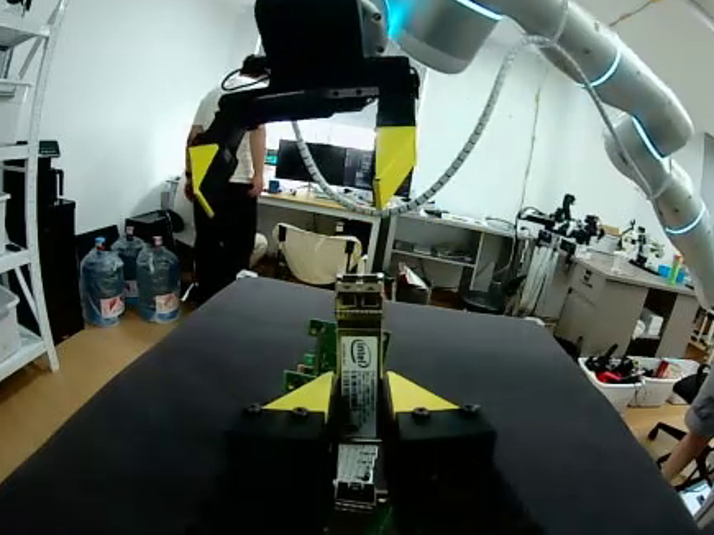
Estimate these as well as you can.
Tell me the distance from the viewpoint to the slim metal optical module at pixel column 355, row 374.
1) 182 mm
2) 112 mm
=> 2
If you measured from the camera, would the spot at pixel column 201, row 51 or the spot at pixel column 140, row 438 be closer?
1) the spot at pixel column 201, row 51
2) the spot at pixel column 140, row 438
=> 2
Give the 3D distance separating the spot at pixel column 201, row 51 and the slim metal optical module at pixel column 355, row 374.
1) 14690 mm
2) 3298 mm
3) 1562 mm
4) 6960 mm
=> 2
